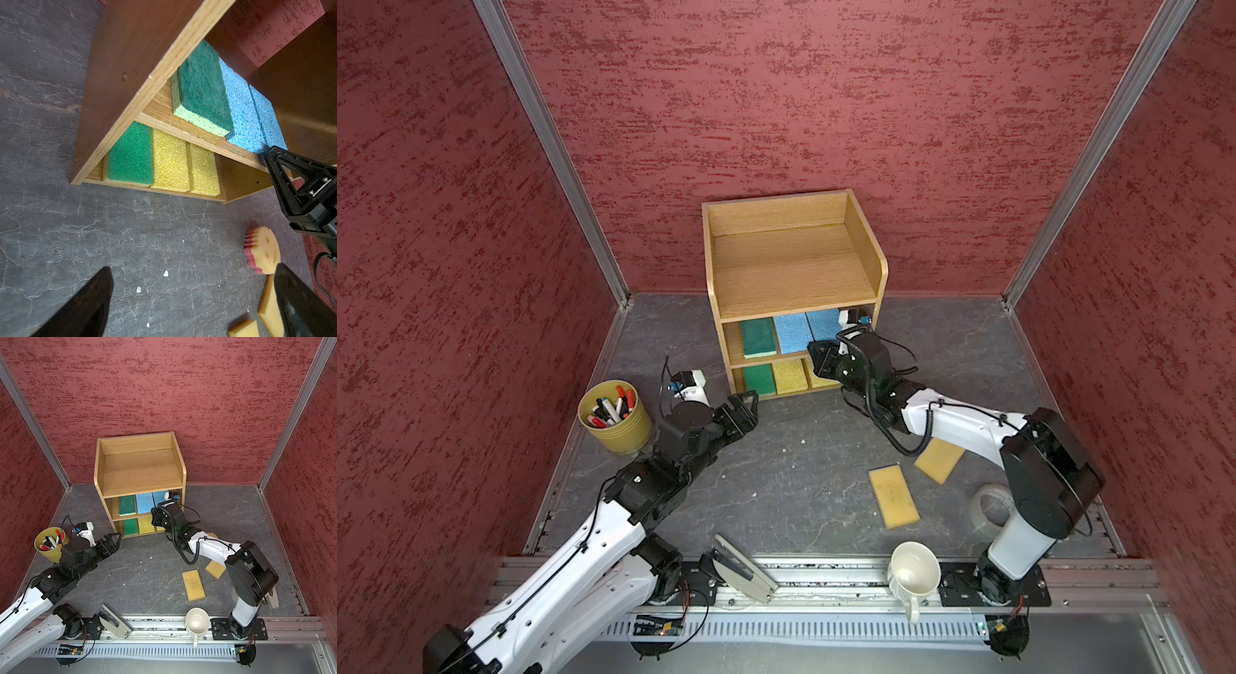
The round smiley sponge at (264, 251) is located forty-one centimetres from the end effector's fingertips.
